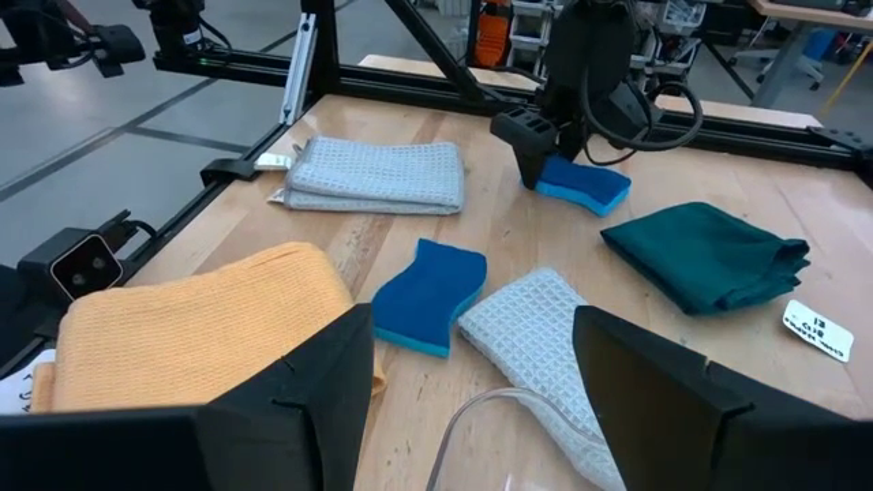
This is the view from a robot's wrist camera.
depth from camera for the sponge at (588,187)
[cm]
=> I'd say 46.1 cm.
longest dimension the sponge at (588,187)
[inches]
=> It comes to about 3.5 in.
